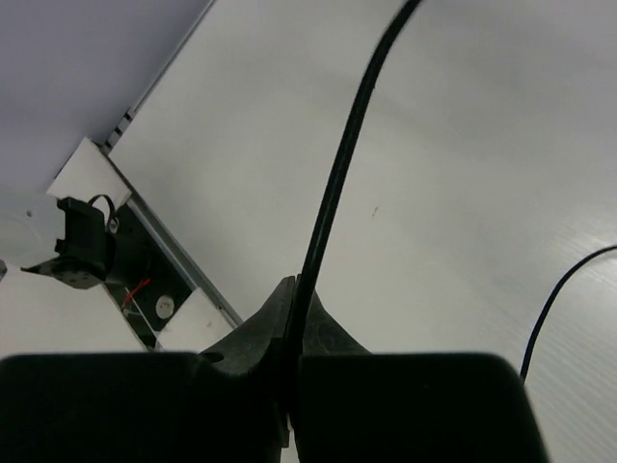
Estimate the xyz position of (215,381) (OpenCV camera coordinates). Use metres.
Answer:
(-0.010, 0.015, 0.040)

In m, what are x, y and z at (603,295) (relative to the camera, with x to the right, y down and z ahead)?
(0.222, 0.047, 0.286)

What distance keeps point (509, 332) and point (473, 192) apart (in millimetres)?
125

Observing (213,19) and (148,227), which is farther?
(213,19)

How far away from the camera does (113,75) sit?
620 mm

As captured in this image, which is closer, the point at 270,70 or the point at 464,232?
the point at 464,232

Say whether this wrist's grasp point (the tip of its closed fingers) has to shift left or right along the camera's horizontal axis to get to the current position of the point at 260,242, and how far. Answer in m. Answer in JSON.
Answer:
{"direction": "left", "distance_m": 0.052}

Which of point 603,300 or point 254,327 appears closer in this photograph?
point 254,327

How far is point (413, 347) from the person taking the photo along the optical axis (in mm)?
341

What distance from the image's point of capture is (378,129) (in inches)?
15.96

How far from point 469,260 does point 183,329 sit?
1.082ft

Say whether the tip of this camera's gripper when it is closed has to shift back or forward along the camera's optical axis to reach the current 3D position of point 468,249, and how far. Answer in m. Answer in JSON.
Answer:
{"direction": "forward", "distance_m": 0.189}

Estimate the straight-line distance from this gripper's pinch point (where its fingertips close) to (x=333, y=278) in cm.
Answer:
24.5

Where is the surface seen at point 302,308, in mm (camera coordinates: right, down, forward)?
(-2, 21, 107)

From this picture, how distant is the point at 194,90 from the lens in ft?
1.832

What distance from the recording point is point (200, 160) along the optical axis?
20.41 inches

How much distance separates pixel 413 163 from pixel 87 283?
38.7 centimetres

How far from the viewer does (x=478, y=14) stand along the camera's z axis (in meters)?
0.382

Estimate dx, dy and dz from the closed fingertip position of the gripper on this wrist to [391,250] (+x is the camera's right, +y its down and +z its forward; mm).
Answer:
(84, -4, 221)

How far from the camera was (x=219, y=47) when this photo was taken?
0.553m

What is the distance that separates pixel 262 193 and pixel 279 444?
15.70 inches

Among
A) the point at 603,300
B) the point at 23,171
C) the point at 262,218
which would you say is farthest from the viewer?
the point at 23,171

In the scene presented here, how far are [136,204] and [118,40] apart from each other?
10.63 inches

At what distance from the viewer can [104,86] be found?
622 mm

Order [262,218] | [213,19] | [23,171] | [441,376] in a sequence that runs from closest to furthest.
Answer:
[441,376] < [262,218] < [213,19] < [23,171]

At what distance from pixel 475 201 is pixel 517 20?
0.183 metres

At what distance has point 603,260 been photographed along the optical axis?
291 mm
